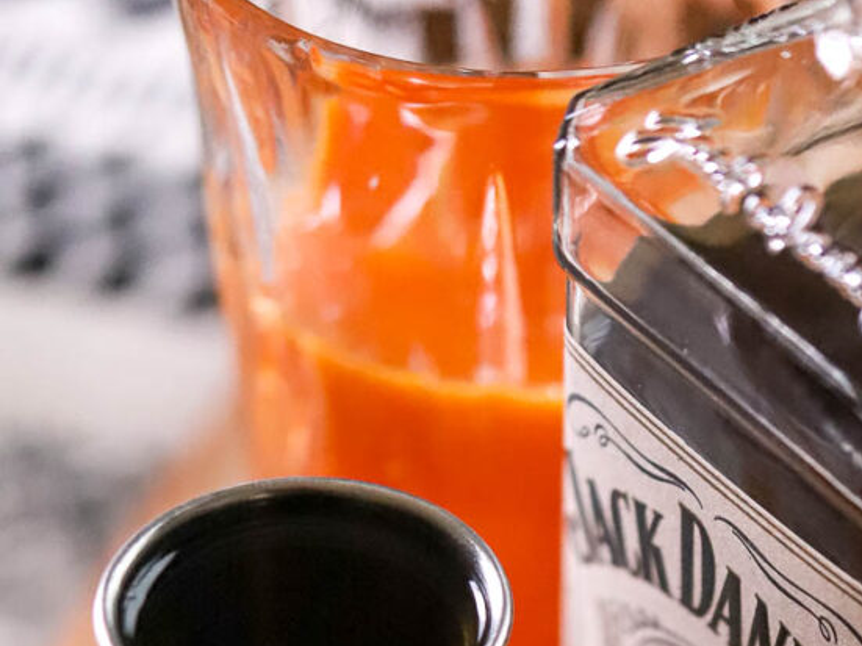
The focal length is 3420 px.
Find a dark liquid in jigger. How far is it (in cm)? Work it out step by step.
Pixel: (304, 613)
Opposite edges: (124, 617), (479, 610)
Apparent size = sqrt((479 - 124)^2 + (617 - 610)^2) = 355 px
Actual size ≈ 3.7 cm
Depth = focal length * actual size / apparent size = 3420 * 3.7 / 355 = 35.6 cm
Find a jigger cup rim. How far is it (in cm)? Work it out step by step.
Pixel: (263, 493)
Opposite edges: (93, 612), (510, 606)
Apparent size = sqrt((510 - 93)^2 + (612 - 606)^2) = 417 px
Actual size ≈ 4.1 cm
Depth = focal length * actual size / apparent size = 3420 * 4.1 / 417 = 33.6 cm
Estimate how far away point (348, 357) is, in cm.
41.7
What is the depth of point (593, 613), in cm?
39.5
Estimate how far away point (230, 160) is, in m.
0.41
